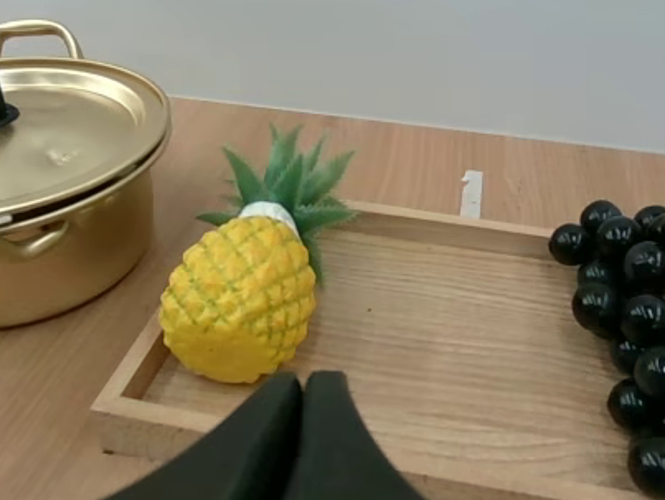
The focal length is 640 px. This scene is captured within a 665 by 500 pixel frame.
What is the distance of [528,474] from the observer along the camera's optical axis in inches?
9.37

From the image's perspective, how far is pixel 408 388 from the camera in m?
0.271

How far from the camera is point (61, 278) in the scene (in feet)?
0.983

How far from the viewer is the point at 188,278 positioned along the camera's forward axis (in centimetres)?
24.6

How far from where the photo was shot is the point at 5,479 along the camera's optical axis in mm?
251

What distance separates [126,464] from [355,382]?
0.310 feet

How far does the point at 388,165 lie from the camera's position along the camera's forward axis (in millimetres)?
433

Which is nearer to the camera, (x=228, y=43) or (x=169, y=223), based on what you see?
(x=169, y=223)

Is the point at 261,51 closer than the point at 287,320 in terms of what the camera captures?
No

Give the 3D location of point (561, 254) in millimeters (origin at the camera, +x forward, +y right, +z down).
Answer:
(300, 110, 2)

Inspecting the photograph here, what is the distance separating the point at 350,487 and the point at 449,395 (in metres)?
0.203

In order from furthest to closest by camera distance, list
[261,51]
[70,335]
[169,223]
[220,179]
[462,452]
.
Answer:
1. [261,51]
2. [220,179]
3. [169,223]
4. [70,335]
5. [462,452]

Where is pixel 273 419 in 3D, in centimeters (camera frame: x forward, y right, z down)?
(9.2, -0.8, 2.4)

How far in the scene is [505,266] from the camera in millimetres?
332

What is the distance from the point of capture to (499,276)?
326 mm

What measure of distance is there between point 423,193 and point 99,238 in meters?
0.196

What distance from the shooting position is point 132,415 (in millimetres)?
244

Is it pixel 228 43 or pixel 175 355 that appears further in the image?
pixel 228 43

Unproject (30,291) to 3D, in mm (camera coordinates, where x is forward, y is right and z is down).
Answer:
(294, -133, 18)

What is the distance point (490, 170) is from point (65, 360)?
11.03 inches

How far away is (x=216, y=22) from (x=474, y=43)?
7.39 inches

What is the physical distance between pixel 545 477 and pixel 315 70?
0.336 metres

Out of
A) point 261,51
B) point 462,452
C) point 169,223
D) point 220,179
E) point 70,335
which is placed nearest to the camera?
point 462,452
